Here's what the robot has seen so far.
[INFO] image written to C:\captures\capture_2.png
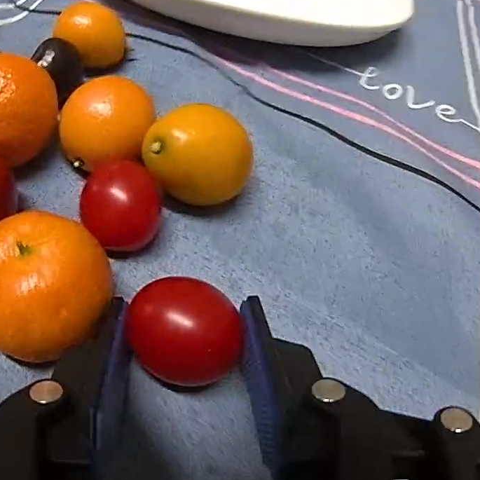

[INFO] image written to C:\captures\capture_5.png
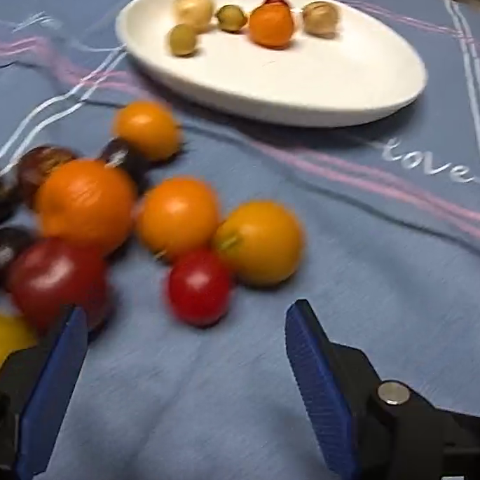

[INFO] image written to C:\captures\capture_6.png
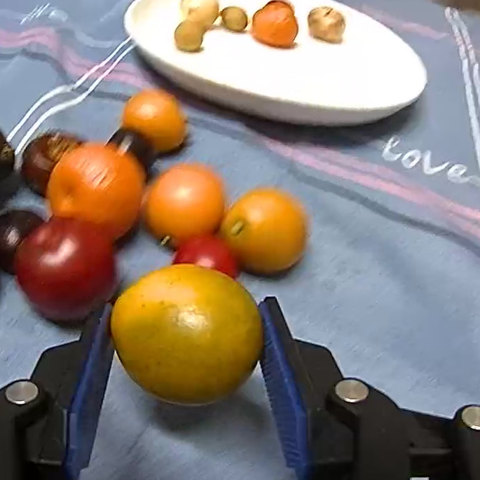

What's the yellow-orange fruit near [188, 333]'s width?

3.7 cm.

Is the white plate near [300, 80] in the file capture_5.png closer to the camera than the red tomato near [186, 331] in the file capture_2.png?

No.

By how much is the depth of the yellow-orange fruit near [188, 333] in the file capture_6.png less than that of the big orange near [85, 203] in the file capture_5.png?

8.0 cm.

